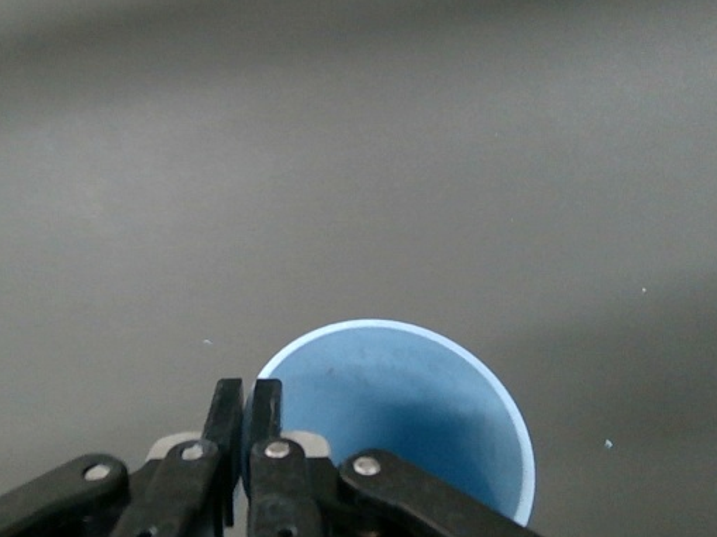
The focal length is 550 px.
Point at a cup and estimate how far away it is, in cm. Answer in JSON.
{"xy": [369, 384], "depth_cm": 20.1}
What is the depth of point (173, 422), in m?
0.58
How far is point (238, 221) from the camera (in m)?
0.57
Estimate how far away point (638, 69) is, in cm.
53.3
